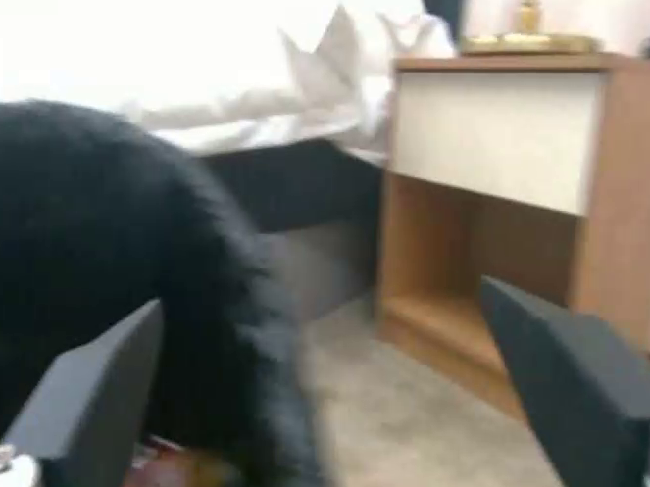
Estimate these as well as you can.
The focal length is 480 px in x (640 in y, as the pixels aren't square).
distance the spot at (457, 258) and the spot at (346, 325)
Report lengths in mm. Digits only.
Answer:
286
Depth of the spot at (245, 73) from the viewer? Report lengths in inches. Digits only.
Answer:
30.2
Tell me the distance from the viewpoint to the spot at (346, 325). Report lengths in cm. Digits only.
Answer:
108.9
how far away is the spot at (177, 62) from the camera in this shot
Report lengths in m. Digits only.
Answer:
0.704
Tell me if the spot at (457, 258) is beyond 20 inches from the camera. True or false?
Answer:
true
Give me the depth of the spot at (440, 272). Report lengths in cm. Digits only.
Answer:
111.6
